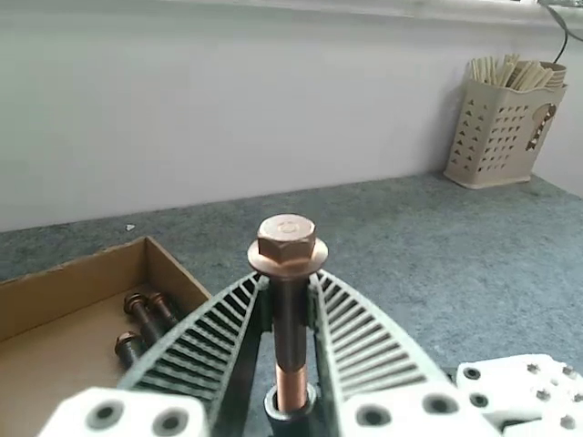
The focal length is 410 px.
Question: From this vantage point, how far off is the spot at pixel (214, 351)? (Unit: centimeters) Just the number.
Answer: 9.7

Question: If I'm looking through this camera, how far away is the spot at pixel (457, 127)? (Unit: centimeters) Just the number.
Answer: 65.2

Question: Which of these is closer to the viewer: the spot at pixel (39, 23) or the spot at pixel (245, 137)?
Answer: spot at pixel (39, 23)

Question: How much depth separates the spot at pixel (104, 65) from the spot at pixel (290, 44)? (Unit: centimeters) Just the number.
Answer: 7.3

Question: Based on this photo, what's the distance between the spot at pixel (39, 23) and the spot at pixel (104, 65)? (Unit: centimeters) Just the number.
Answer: 6.3

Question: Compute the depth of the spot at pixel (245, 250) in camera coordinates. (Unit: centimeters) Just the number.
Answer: 45.7

